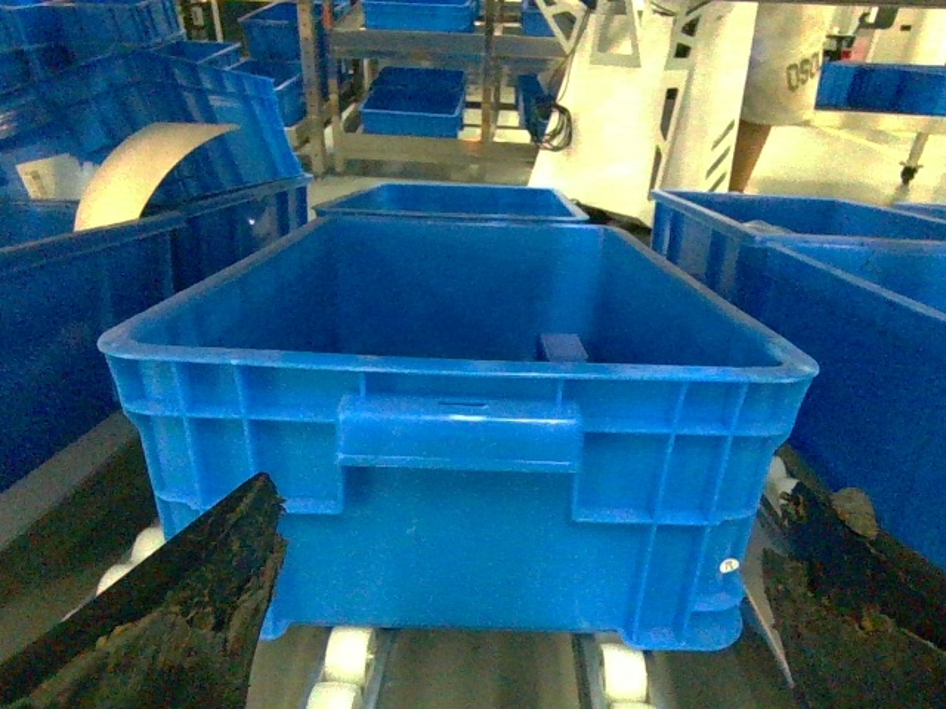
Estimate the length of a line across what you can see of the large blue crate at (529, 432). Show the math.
Real span: about 29.1 cm
Opposite edges: (134, 420), (782, 441)
Span in pixels = sqrt((782 - 134)^2 + (441 - 420)^2) = 648 px
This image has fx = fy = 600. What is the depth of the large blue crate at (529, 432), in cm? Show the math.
Depth = focal length * real span / span in pixels = 600 * 29.1 / 648 = 26.9 cm
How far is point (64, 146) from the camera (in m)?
0.648
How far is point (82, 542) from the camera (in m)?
0.384
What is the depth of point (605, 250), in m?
0.625
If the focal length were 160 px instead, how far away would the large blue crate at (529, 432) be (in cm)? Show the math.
Depth = focal length * real span / span in pixels = 160 * 29.1 / 648 = 7.2 cm
